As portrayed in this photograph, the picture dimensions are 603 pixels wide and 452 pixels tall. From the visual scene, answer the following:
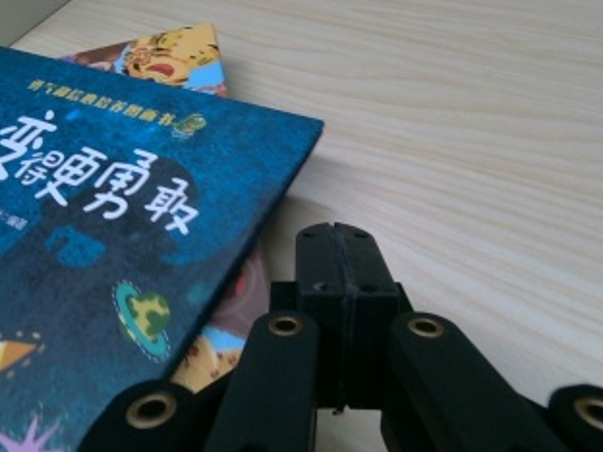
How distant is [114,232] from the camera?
0.481 ft

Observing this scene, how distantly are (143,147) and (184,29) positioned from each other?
4.16 inches

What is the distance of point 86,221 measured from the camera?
0.492 feet

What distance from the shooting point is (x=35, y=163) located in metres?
0.168

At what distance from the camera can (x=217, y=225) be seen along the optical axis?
0.147 metres

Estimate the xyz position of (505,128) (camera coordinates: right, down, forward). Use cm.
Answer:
(9.9, -4.7, 20.6)

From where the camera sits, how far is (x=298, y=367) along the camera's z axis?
0.061m

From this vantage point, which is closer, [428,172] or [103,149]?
[103,149]

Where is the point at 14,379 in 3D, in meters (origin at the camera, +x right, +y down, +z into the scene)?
(-0.083, 0.044, 0.118)

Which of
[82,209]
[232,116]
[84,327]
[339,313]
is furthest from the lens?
[232,116]

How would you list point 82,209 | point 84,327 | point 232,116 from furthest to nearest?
point 232,116, point 82,209, point 84,327

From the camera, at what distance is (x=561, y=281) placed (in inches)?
6.34

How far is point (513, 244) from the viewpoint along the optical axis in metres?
0.172

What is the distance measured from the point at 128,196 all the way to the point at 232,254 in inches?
1.96

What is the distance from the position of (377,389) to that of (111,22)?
13.25 inches

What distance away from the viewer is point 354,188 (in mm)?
197

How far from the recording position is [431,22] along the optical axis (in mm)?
260

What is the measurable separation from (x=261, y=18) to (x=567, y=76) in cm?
19.0

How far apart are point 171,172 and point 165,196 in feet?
0.037

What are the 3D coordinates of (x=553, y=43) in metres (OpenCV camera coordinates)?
(0.139, -0.101, 0.235)

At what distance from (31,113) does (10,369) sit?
0.401 ft

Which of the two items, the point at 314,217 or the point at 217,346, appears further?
the point at 314,217

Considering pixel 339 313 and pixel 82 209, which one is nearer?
pixel 339 313
